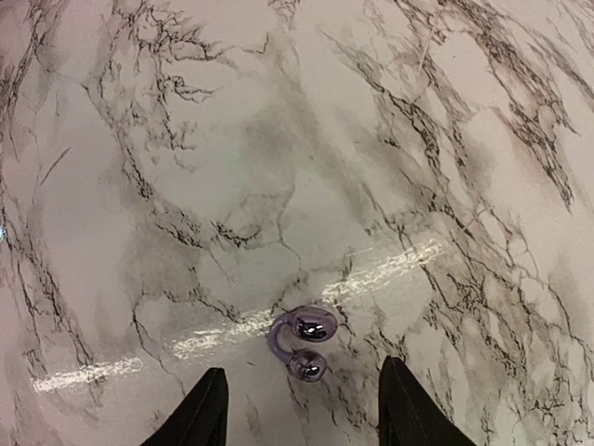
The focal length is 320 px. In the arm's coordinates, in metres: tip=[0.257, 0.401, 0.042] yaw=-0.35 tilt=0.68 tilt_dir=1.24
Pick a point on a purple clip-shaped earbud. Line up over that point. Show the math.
Purple clip-shaped earbud: pixel (308, 366)
Where the gripper would land: (293, 363)
Gap right in the image ≈ 0.006 m
Gap up in the image ≈ -0.002 m
Image right, in the arm's axes = (cos(yaw), sin(yaw)) = (cos(-0.35), sin(-0.35)) = (0.939, -0.343)
Image up, in the arm's axes = (-sin(yaw), cos(yaw)) = (0.343, 0.939)
Move = gap right × image right + gap up × image up = 0.006 × (0.939, -0.343) + (-0.002) × (0.343, 0.939) = (0.005, -0.004) m
New position = tip + move = (0.257, 0.401) + (0.005, -0.004) = (0.262, 0.397) m
Distance to move = √(0.005² + (-0.004)²) = 0.006 m
Lined up to begin with (within 0.02 m)? 0.006 < 0.02, so yes
